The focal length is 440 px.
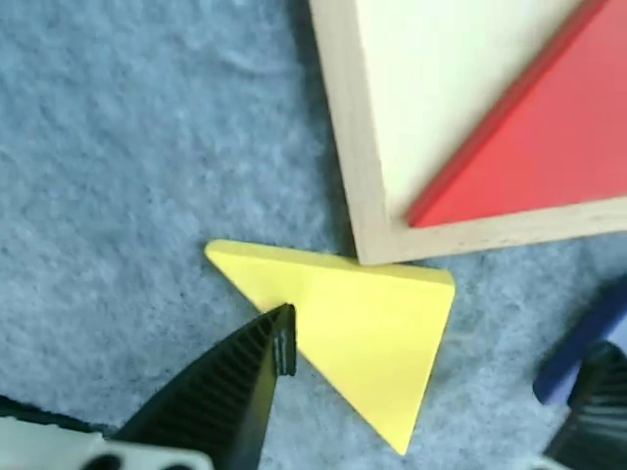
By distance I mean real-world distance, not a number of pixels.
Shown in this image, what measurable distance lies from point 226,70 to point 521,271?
0.316ft

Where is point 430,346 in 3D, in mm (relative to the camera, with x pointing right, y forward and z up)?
(31, 130, -33)

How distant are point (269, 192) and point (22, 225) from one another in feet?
0.24

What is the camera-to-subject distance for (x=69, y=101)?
11.1 cm

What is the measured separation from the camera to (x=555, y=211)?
0.11 m

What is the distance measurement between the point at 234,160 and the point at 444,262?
0.07m

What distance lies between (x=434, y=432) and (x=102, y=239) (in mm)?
125

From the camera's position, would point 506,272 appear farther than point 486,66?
Yes

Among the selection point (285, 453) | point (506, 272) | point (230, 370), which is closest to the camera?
point (230, 370)

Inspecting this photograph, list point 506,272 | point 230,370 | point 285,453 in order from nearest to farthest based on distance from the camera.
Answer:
point 230,370 → point 506,272 → point 285,453

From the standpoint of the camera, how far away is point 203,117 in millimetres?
112

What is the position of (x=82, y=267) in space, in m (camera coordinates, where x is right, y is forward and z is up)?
(-0.072, 0.132, -0.010)

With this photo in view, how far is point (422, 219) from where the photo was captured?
111 millimetres

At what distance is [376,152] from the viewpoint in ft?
0.35

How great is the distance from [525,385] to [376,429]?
0.05 meters

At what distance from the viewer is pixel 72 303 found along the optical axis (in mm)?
138

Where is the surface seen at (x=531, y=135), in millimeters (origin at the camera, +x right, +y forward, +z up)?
(47, 101, 23)

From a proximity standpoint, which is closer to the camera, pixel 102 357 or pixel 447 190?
pixel 447 190

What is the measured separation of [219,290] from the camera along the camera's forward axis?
13.3 cm

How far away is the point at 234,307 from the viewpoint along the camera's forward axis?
13.6 centimetres

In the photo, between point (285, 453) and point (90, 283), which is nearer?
point (90, 283)

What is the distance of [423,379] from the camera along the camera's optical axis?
136mm

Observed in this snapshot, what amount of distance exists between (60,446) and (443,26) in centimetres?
17.9
